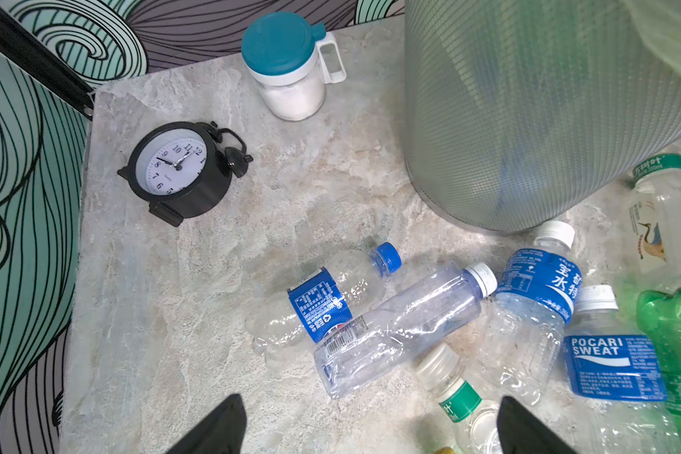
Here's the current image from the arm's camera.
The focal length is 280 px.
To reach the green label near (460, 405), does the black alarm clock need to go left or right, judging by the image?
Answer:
right
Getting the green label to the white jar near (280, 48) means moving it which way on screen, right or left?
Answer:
left
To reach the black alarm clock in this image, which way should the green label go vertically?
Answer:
up
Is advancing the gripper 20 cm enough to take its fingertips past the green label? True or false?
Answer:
true
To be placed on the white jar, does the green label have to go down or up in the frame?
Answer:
up
